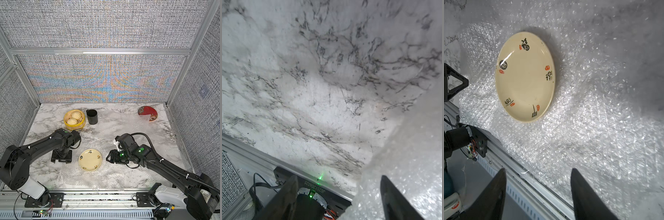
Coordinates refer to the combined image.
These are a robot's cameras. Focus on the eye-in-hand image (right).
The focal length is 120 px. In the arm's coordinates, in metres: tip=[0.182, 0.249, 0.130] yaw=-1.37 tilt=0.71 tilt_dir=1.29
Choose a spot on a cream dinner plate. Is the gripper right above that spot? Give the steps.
Cream dinner plate: pixel (525, 76)
Where the gripper would land: (586, 132)
Offset right in the picture: about -0.121 m
Offset up in the picture: about 0.082 m
Picture right, in the arm's axes = (cos(yaw), sin(yaw)) = (cos(-1.37), sin(-1.37)) = (0.199, -0.980)
Picture up, in the arm's axes = (-sin(yaw), cos(yaw)) = (0.980, 0.199)
Move = offset right * picture right + offset up * picture up = -0.121 * (0.199, -0.980) + 0.082 * (0.980, 0.199) = (0.056, 0.135) m
Goal = tip + move = (0.182, 0.249) + (0.056, 0.135) = (0.238, 0.384) m
Length of the move = sqrt(0.056^2 + 0.135^2) = 0.146 m
Lined up (within 0.02 m)? 0.146 >= 0.02, so no
